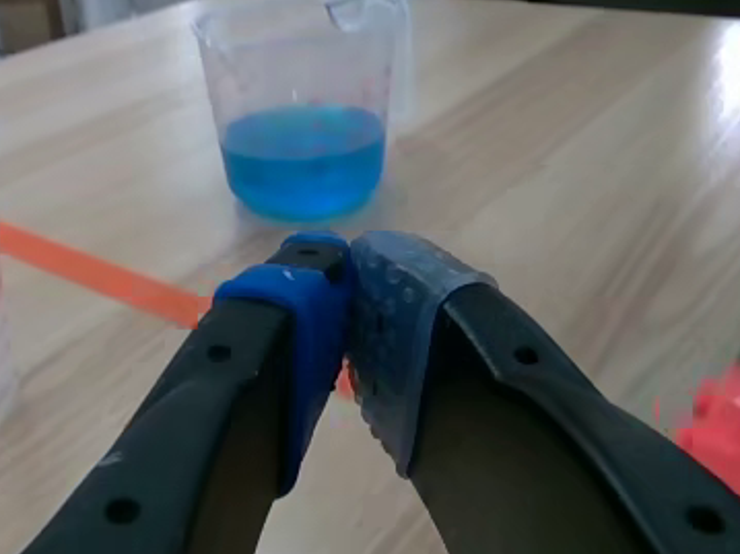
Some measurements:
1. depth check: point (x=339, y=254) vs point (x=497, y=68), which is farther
point (x=497, y=68)
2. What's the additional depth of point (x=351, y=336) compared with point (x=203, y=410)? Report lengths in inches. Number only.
1.7
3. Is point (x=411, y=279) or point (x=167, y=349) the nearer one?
point (x=411, y=279)
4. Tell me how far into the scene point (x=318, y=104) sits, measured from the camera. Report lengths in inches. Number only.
13.4
